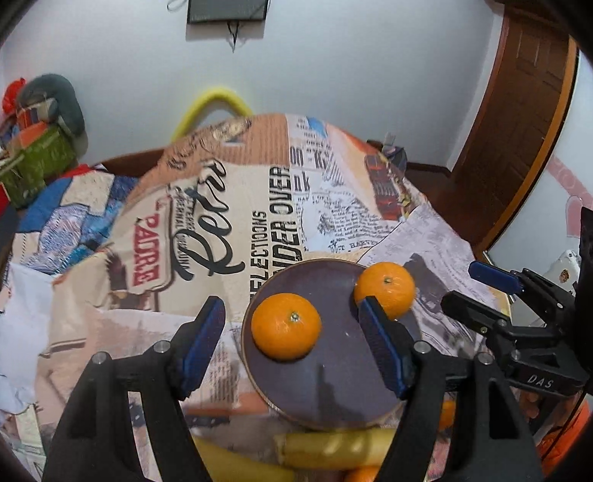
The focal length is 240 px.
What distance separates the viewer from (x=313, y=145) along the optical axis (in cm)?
52.6

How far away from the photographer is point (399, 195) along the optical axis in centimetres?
45.5

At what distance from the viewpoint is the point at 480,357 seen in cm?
5.9

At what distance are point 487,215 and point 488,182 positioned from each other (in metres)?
0.29

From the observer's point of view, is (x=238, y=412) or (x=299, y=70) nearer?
(x=238, y=412)

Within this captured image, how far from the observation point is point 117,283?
22.4cm

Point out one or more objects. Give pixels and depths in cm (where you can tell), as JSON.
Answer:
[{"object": "wooden door", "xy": [522, 126]}, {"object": "dark round plate", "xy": [331, 379], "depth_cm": 19.9}]

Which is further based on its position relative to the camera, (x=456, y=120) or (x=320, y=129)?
(x=456, y=120)

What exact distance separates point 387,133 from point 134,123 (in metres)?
1.74

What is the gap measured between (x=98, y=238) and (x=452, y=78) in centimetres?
234.5

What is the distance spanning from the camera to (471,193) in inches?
66.73

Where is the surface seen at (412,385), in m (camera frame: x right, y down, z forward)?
(0.036, 0.044, 0.056)

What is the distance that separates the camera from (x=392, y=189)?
0.48 m

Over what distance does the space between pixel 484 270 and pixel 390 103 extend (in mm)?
1644

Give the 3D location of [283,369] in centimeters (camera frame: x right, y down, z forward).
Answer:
(-1.2, 12.2, 20.0)

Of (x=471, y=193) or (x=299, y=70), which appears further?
(x=471, y=193)

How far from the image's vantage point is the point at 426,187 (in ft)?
5.76

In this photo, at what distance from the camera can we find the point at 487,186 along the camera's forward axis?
150.3cm
